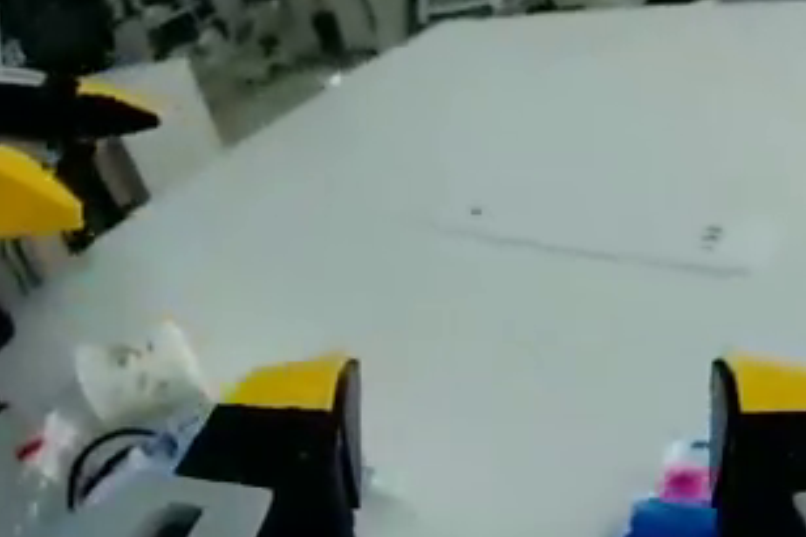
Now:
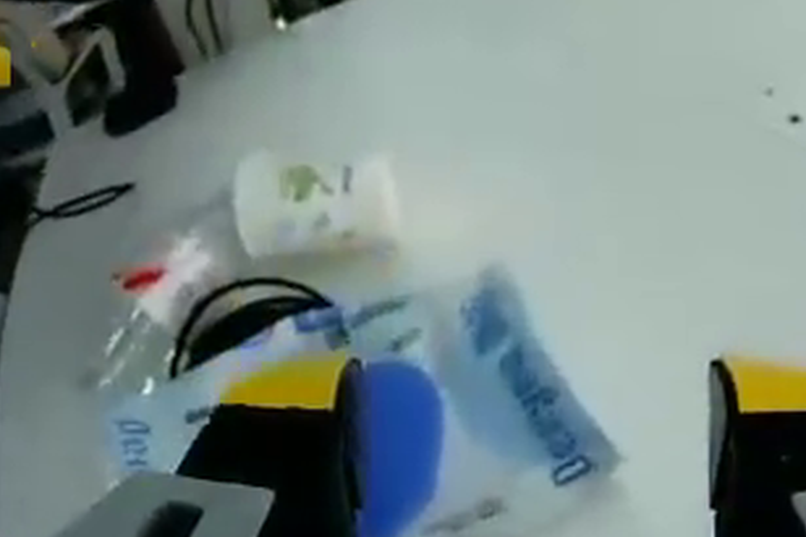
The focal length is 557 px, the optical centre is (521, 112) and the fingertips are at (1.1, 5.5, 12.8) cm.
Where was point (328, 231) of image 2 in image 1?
[148, 385]
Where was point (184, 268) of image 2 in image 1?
[58, 436]
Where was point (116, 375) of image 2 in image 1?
[32, 520]
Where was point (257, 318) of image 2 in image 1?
[118, 461]
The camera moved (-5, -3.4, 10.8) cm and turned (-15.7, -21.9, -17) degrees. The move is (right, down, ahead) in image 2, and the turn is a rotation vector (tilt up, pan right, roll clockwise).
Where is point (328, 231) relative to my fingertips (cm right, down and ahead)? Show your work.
Match in image 1: (148, 385)
Lens distortion: too large to triangulate
Depth by eye ~ 27.7 cm
Right of the camera ~ -10.2 cm
Down from the camera ~ 6.3 cm
From the fingertips = (right, down, depth) - fingertips = (-10.2, 6.3, 27.7) - (1.1, 5.5, 12.8) = (-11.3, 0.8, 14.9) cm
Would the fingertips close on that exact spot? no
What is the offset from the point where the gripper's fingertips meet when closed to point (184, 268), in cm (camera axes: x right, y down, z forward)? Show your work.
Match in image 1: (58, 436)
Lens distortion: too large to triangulate
Depth by eye ~ 24.6 cm
Right of the camera ~ -17.8 cm
Down from the camera ~ 8.3 cm
From the fingertips = (right, down, depth) - fingertips = (-17.8, 8.3, 24.6) - (1.1, 5.5, 12.8) = (-18.9, 2.8, 11.8) cm
Would the fingertips close on that exact spot? no
